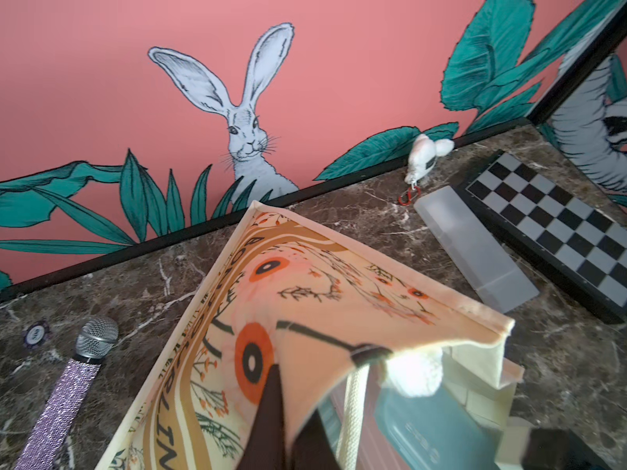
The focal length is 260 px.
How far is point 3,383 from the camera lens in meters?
0.366

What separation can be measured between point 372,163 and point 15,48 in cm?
54.9

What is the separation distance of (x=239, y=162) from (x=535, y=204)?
1.707ft

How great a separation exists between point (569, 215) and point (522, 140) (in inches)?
7.65

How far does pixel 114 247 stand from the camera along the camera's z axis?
0.473m

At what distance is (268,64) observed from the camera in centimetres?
32.7

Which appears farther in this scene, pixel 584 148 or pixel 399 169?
pixel 584 148

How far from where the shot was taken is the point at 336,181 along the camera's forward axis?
1.838 ft

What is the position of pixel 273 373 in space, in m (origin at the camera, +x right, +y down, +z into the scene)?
(-0.013, 0.040, 0.082)

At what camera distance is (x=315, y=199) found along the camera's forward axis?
0.525 metres

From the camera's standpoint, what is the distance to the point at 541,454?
0.592 ft

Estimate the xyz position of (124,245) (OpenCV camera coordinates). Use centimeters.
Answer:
(-37.0, 1.9, 47.8)

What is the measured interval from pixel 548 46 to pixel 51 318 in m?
0.979

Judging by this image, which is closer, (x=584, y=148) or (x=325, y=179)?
(x=325, y=179)

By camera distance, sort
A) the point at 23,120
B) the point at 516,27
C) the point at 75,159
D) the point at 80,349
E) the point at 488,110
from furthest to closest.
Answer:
the point at 488,110
the point at 516,27
the point at 80,349
the point at 75,159
the point at 23,120

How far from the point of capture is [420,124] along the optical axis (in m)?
0.548

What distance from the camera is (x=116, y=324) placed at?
0.409 m

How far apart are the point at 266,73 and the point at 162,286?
0.364 metres

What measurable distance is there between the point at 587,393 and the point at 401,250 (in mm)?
295

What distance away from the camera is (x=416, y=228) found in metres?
0.506

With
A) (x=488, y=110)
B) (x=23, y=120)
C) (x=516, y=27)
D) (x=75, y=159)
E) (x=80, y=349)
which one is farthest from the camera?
(x=488, y=110)

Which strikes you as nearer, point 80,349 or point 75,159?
point 75,159

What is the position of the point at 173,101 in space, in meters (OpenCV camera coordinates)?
(-0.178, -0.158, 0.312)
